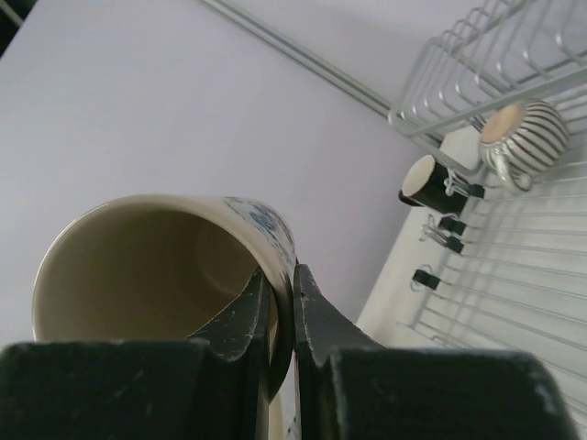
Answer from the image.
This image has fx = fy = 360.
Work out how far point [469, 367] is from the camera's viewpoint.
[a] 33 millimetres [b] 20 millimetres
a

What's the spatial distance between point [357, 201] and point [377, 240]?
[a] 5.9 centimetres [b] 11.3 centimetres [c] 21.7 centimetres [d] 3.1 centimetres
b

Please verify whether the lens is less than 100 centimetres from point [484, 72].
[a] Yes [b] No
a

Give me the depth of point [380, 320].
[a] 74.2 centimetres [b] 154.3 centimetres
a

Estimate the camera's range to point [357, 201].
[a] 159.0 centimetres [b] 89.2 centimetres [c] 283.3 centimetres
b

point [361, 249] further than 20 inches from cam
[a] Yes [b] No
a

